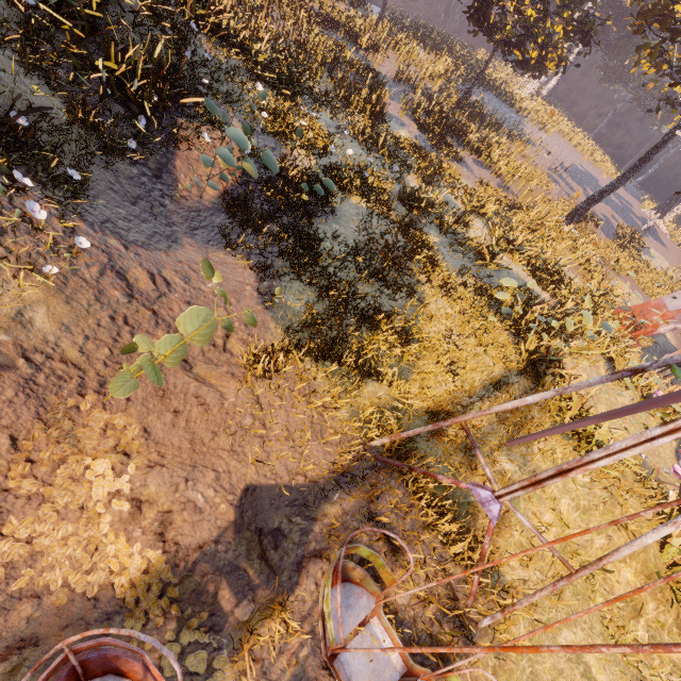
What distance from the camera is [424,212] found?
13.6 meters

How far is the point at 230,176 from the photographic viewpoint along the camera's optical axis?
31.1 ft

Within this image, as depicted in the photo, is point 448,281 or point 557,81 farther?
point 557,81

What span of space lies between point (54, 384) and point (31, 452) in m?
0.88

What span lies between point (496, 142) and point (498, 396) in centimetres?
2434

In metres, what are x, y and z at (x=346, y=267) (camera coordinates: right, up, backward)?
(0.17, 2.06, -9.62)

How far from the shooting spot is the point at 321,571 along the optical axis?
192 inches

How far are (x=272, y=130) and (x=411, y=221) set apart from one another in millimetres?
5764

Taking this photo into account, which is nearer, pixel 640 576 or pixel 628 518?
pixel 628 518

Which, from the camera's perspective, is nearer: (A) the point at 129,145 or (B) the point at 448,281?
(A) the point at 129,145

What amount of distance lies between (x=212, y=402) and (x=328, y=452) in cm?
207

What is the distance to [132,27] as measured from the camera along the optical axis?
8102mm

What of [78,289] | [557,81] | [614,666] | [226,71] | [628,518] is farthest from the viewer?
[557,81]

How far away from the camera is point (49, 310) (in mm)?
4773

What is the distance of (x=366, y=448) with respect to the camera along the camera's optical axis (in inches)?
236

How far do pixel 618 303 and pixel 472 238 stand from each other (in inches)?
457

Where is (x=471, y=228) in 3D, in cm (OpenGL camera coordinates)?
(536, 458, -1390)

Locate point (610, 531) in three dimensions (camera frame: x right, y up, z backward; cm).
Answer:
(541, -383, -683)

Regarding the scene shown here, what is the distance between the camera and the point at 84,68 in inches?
275

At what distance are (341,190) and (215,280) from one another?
9.40m

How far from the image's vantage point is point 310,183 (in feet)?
35.0

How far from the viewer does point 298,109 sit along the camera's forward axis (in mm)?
13727

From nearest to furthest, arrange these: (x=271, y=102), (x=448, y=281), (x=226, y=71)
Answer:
(x=448, y=281)
(x=226, y=71)
(x=271, y=102)
